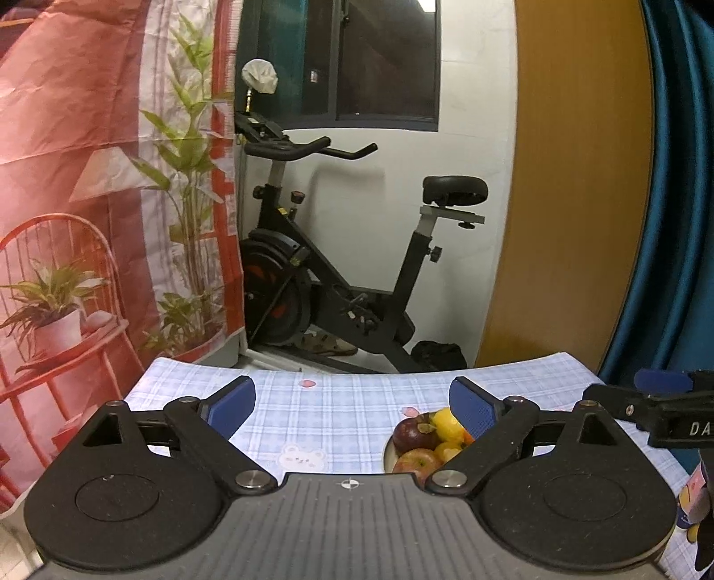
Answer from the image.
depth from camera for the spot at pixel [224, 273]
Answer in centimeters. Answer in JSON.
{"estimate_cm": 108.2}

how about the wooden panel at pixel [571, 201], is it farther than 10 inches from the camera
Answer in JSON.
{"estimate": true}

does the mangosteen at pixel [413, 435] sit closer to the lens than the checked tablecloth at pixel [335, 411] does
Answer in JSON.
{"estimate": true}

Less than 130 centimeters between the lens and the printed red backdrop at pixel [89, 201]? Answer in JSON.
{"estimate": true}

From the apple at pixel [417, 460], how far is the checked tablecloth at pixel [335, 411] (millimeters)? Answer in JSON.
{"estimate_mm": 179}

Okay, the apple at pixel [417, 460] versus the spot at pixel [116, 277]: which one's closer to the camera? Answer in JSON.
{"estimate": "apple at pixel [417, 460]"}

